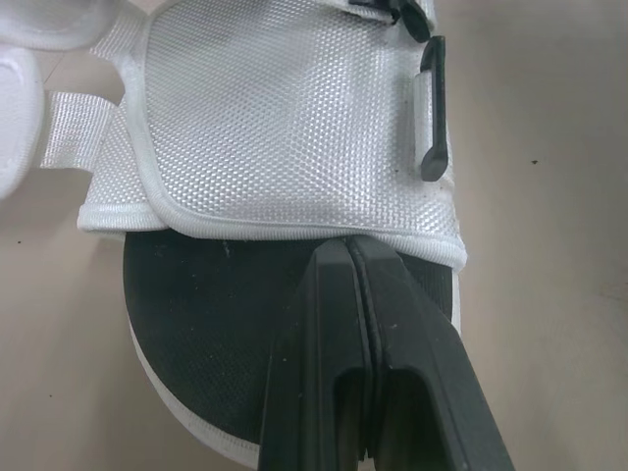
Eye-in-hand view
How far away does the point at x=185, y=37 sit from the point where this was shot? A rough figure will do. Approx. 13 centimeters.
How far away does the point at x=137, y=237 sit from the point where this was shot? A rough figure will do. Approx. 12 centimeters.
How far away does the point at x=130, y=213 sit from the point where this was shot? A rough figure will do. Approx. 12 centimeters.
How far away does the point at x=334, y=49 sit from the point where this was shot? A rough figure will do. Approx. 11 centimeters.
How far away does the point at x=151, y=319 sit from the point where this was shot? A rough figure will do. Approx. 11 centimeters.
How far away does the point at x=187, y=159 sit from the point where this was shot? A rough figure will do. Approx. 11 centimeters.
